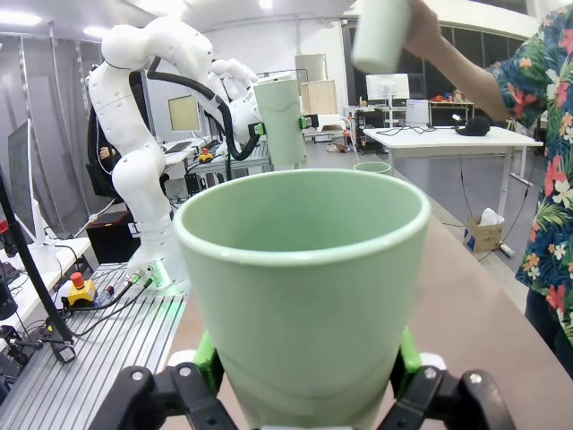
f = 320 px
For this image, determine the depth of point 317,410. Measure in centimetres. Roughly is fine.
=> 9 centimetres
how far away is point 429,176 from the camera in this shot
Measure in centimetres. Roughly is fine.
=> 387 centimetres
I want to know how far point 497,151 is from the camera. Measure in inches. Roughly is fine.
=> 65 inches
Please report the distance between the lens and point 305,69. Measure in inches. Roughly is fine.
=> 215 inches
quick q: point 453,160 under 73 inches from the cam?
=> No
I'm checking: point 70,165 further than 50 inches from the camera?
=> Yes
